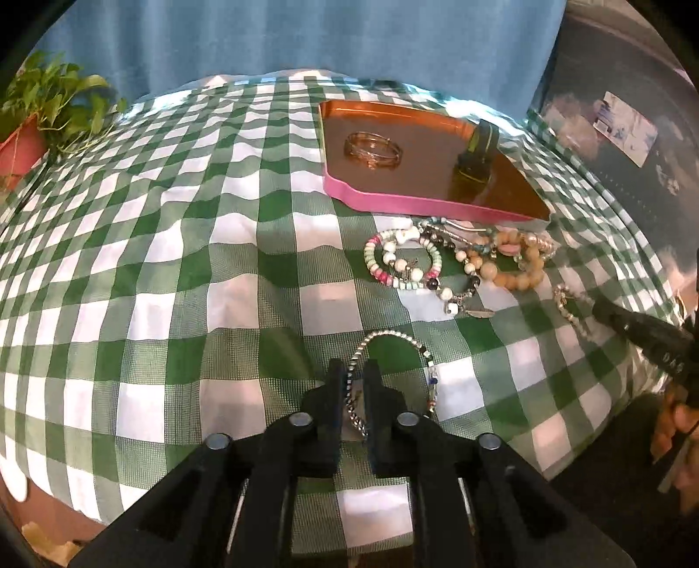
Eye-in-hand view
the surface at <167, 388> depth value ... 0.11 metres.
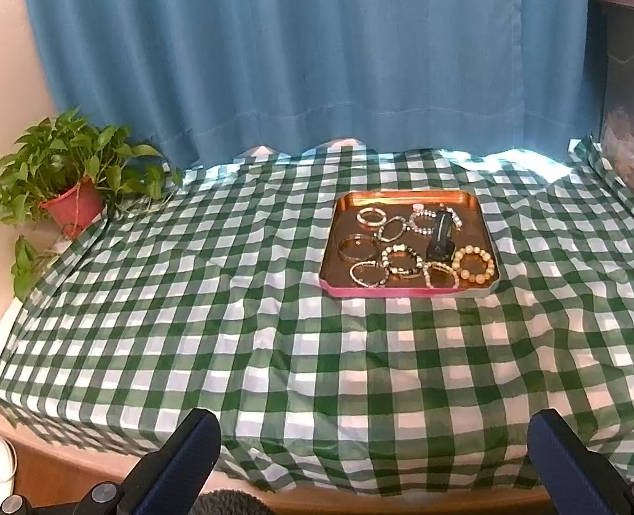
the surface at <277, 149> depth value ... 0.87 metres.
